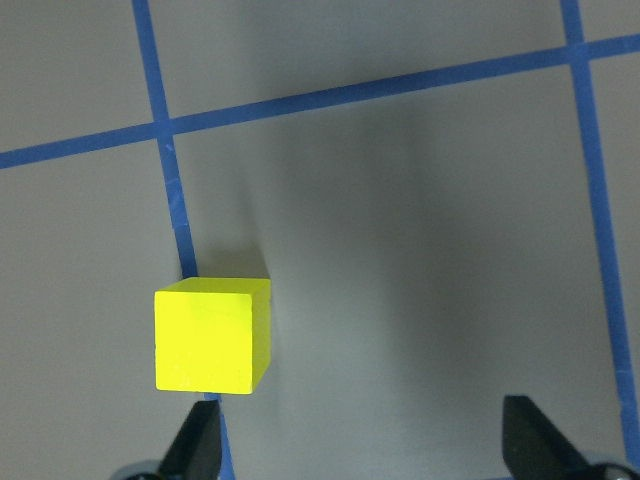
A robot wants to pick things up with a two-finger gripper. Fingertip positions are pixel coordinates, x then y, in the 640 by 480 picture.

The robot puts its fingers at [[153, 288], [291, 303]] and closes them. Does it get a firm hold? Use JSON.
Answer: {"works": true}

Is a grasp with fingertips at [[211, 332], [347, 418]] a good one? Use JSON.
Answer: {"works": false, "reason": "finger_hits_object"}

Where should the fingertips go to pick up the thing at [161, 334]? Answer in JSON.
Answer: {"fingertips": [[151, 290], [289, 370]]}

